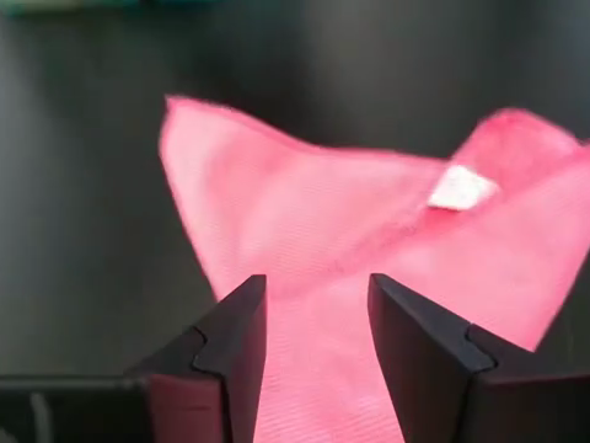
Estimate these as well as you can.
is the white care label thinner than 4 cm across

Yes.

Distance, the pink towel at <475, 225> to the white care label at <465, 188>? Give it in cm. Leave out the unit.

2

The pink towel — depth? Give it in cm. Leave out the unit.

18

